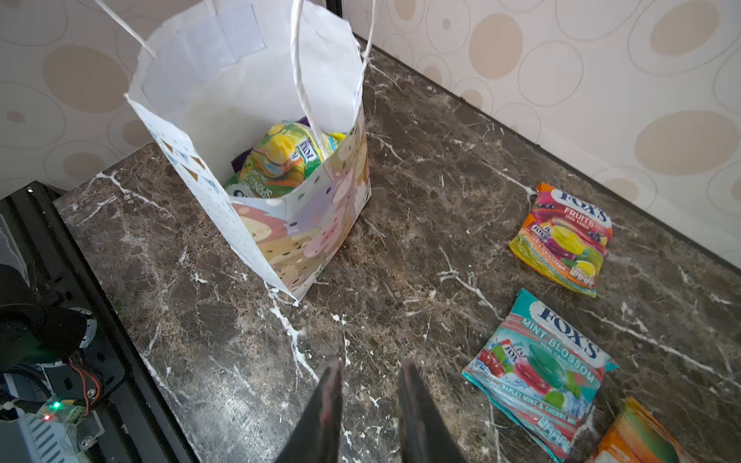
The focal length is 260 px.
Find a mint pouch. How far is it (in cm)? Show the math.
Location: (538, 369)
Edge pixels: (509, 417), (577, 330)
Size in the image = √((577 - 509)² + (417 - 330)²) = 110 px
Actual size ≈ 14.0 cm
Depth = focal length × actual size / size in the image = 260 × 14.0 / 110 = 33.1 cm
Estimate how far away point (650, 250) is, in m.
0.430
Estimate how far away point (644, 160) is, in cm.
44.6
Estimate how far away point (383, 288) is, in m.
0.396
